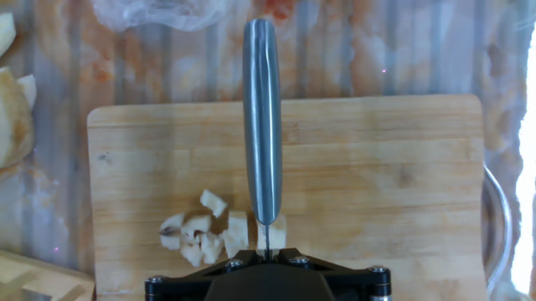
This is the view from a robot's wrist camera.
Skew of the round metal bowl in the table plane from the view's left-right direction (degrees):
88°
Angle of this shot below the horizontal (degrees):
89°
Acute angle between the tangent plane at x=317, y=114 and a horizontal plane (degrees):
0°
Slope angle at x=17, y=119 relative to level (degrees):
80°
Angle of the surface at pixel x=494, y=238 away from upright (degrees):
89°
